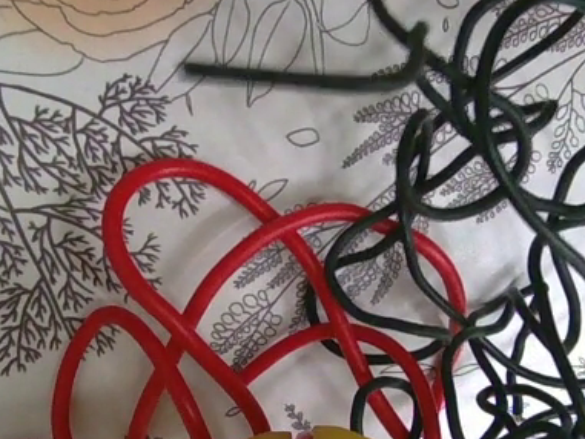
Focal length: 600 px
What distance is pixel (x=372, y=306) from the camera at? Looks like 11 centimetres.
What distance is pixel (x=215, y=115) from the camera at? Looks like 9 centimetres.
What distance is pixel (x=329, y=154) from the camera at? Looks like 10 centimetres.
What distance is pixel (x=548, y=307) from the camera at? Looks like 12 centimetres.
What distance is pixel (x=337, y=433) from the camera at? Looks like 9 centimetres.
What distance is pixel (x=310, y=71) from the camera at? Looks like 10 centimetres.
